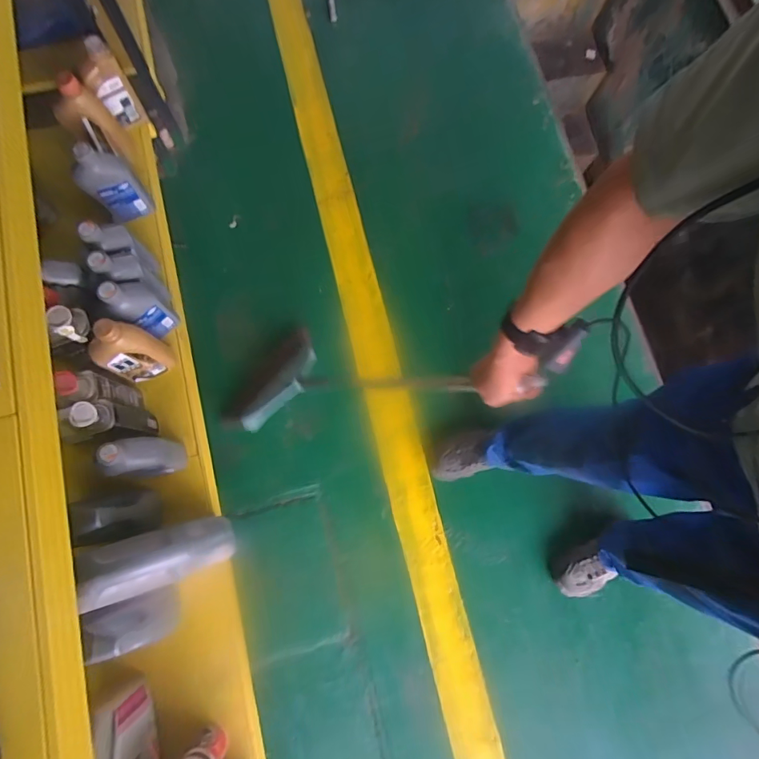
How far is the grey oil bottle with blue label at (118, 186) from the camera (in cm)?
101.0
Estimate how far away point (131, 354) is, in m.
0.88
